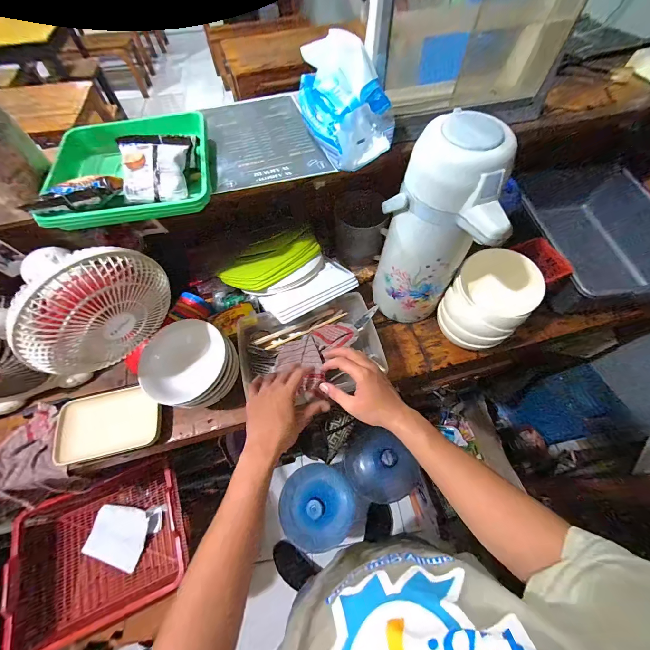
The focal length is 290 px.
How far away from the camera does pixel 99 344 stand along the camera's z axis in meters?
0.445

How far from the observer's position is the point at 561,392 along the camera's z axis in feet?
4.090

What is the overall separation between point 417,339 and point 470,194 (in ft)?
1.187

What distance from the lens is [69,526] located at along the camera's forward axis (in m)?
0.806

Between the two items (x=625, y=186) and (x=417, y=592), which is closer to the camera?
(x=417, y=592)

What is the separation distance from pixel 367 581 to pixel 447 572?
0.346 feet

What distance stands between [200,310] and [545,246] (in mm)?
759

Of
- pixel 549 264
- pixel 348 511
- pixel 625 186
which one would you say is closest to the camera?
pixel 549 264

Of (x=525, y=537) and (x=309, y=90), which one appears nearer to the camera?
(x=525, y=537)

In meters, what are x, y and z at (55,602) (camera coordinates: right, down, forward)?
(-0.669, 0.689, 0.723)

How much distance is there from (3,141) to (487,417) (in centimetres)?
146.8

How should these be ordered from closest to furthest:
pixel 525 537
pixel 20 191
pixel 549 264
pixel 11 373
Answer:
pixel 525 537 < pixel 20 191 < pixel 11 373 < pixel 549 264

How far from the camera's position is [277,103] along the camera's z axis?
0.595 metres

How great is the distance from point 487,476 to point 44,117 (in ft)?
8.519

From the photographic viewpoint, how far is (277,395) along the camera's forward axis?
1.505ft

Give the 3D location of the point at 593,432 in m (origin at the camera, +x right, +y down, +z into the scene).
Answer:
(1.112, 0.446, 1.209)

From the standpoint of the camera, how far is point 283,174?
484 millimetres

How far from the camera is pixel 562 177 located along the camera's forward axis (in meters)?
0.829

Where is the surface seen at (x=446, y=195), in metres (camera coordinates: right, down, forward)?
(0.167, -0.177, 0.400)

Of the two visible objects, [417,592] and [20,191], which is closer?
[417,592]

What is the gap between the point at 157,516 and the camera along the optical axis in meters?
0.809

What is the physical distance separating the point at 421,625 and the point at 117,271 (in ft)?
1.825

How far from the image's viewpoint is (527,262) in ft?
1.818
